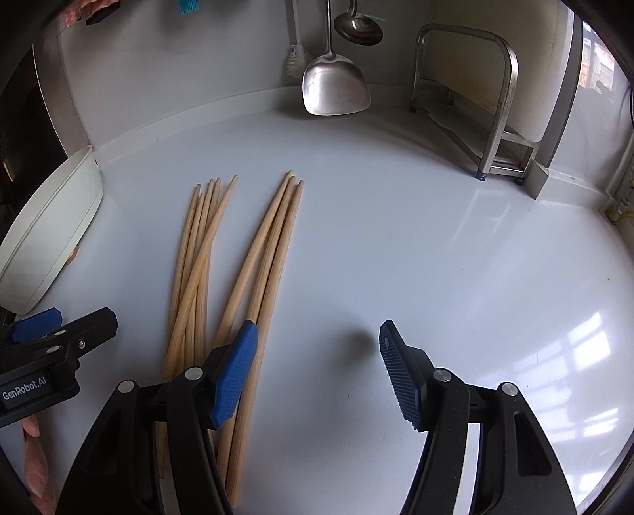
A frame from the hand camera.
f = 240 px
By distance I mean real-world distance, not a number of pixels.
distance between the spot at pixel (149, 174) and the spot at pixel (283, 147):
19.2 cm
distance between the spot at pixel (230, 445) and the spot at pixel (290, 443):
3.0 cm
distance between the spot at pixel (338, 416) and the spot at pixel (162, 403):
8.0 cm
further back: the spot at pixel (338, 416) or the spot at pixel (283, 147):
the spot at pixel (283, 147)
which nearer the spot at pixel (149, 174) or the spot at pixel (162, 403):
the spot at pixel (162, 403)
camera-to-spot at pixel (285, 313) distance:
13.7 cm
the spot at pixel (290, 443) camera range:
9.6 cm
